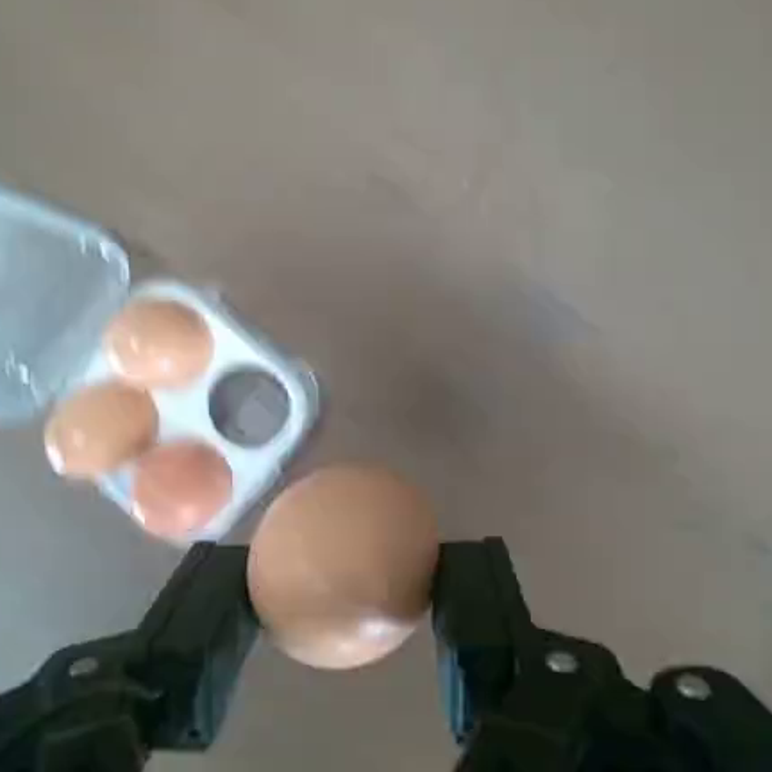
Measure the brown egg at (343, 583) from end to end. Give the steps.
Physical size: about 3.6 cm
Endpoints: (343, 467), (343, 667)
Size in the image = 667 - 467 = 200 px
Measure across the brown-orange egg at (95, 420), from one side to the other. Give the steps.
Physical size: about 3.9 cm
Endpoints: (80, 389), (118, 465)
Size in the image = sqrt((118 - 80)^2 + (465 - 389)^2) = 85 px
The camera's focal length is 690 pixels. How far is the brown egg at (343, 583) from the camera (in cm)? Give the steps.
Depth = focal length * physical size / size in the image = 690 * 3.6 / 200 = 12.4 cm
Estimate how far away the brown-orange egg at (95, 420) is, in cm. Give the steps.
Depth = focal length * physical size / size in the image = 690 * 3.9 / 85 = 31.7 cm
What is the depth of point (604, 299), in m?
0.321
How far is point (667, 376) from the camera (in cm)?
32.2
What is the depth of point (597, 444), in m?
0.331
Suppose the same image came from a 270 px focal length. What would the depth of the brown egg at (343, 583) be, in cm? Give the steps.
Depth = focal length * physical size / size in the image = 270 * 3.6 / 200 = 4.9 cm
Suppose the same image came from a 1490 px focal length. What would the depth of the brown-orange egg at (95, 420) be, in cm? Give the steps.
Depth = focal length * physical size / size in the image = 1490 * 3.9 / 85 = 68.4 cm
